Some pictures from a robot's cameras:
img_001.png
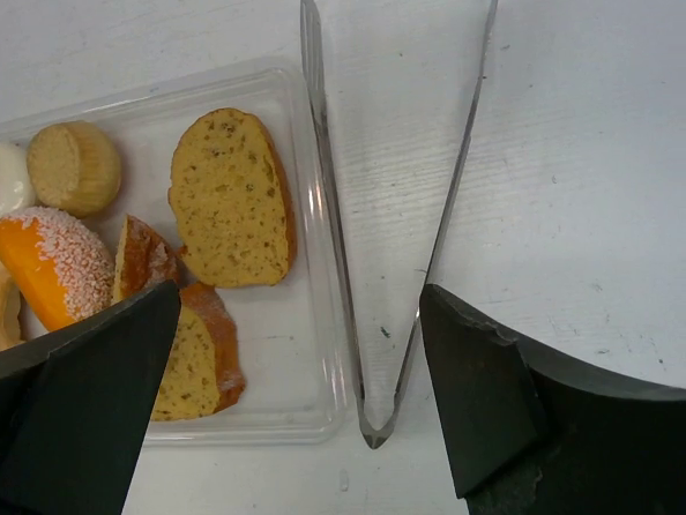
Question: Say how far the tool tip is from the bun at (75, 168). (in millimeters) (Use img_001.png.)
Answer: 219 mm

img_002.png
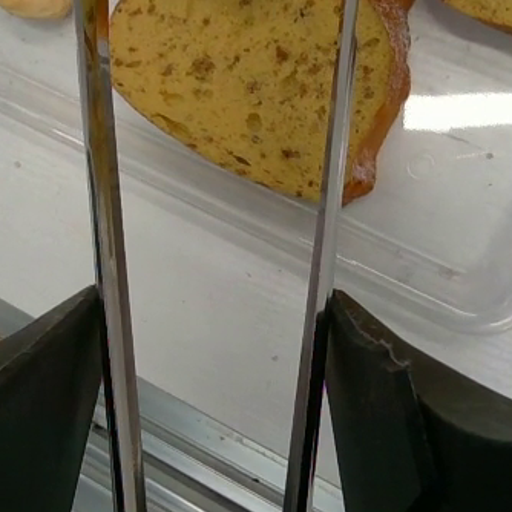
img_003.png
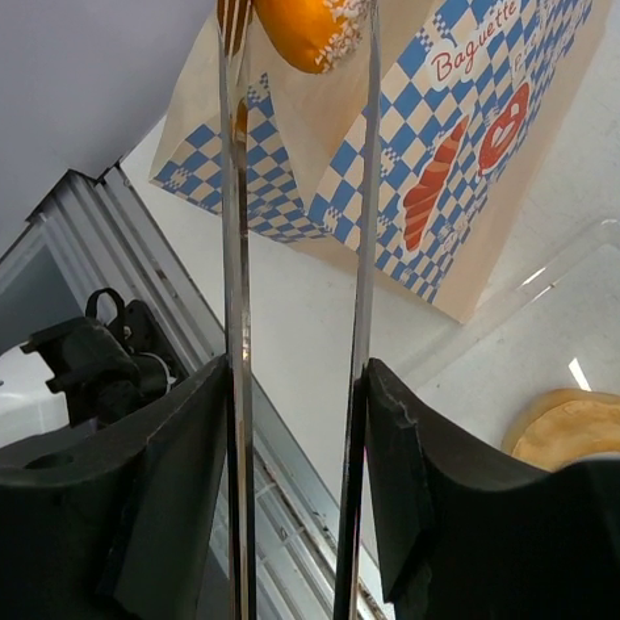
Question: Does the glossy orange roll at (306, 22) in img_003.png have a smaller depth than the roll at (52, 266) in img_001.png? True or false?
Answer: True

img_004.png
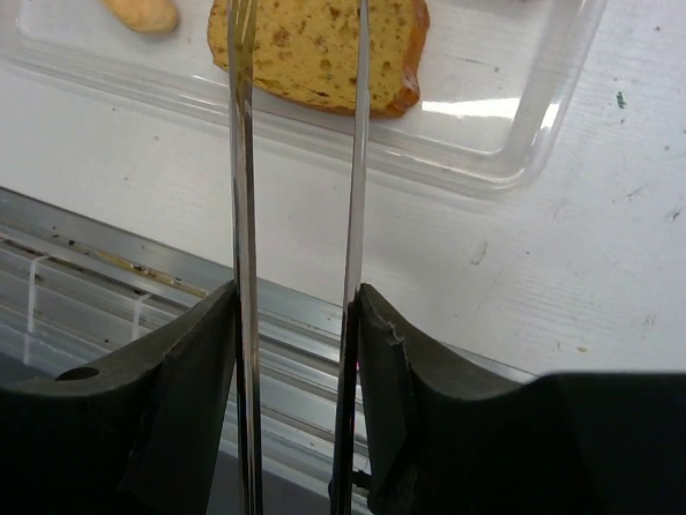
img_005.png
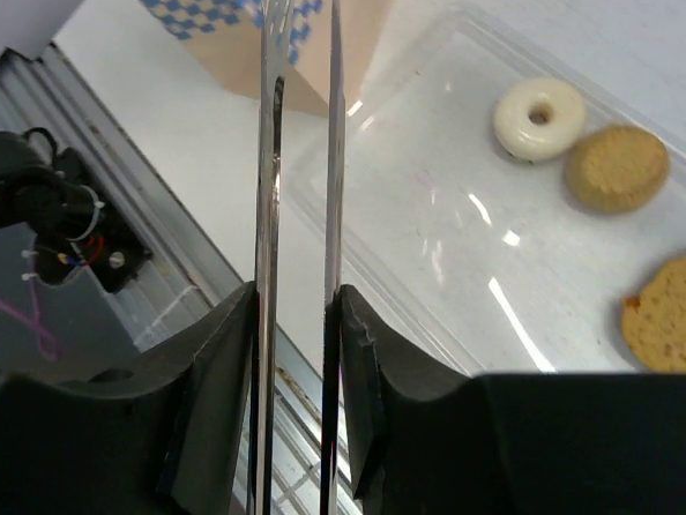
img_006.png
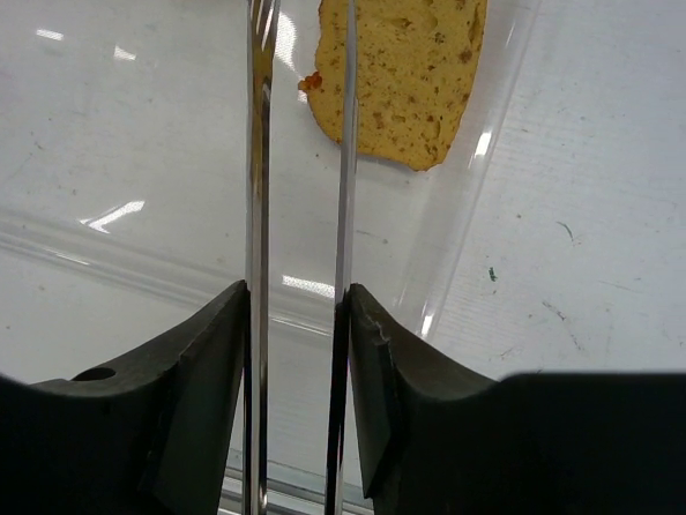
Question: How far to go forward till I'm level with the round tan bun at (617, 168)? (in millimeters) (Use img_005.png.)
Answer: 169 mm

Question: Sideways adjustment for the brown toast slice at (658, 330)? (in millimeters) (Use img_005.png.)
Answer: Right: 244 mm

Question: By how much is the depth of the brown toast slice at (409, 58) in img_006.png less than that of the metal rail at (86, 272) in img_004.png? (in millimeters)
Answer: 137 mm

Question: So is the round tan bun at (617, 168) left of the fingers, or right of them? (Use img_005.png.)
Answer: Right

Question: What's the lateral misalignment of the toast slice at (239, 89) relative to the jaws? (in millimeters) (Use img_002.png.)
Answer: Right: 6 mm

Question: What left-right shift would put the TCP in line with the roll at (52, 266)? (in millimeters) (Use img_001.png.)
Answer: Left: 147 mm

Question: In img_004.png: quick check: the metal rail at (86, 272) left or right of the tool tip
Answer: Left

